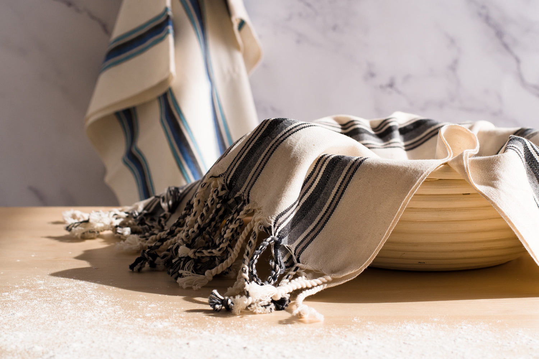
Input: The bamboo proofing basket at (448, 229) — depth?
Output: The camera is 821 mm from the bamboo proofing basket at (448, 229).
